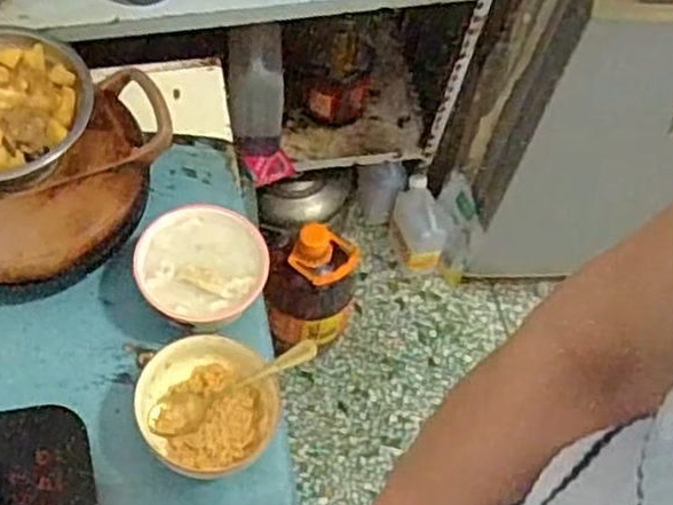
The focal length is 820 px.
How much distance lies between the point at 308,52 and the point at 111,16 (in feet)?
1.278

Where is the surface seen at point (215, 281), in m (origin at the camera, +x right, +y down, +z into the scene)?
(-0.125, 0.030, 0.825)

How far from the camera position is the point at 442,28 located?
1356 millimetres

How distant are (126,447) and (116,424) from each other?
0.084 ft

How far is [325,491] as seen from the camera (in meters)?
1.377

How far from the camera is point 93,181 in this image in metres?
0.831

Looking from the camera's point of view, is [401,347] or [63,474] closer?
[63,474]

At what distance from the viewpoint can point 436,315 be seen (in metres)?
1.580

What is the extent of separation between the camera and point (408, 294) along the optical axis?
5.249 feet

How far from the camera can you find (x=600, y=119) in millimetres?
1239

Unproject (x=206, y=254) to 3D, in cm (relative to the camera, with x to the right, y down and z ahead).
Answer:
(-13.8, 0.3, 84.9)

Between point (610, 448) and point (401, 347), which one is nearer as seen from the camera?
point (610, 448)

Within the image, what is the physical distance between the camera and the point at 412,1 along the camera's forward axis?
44.45 inches

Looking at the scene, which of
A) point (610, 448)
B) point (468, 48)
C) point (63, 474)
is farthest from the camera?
point (468, 48)

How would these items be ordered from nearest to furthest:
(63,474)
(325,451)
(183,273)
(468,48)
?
(63,474)
(183,273)
(468,48)
(325,451)

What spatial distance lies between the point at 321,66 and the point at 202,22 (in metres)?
0.332

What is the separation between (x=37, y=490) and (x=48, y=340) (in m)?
0.175

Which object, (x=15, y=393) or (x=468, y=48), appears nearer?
(x=15, y=393)

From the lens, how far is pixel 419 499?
462 mm

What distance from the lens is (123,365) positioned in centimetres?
83.6

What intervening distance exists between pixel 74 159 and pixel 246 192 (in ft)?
0.775

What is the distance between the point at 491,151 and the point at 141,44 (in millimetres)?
587

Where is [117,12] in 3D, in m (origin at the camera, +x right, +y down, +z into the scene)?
(-0.289, -0.317, 1.046)
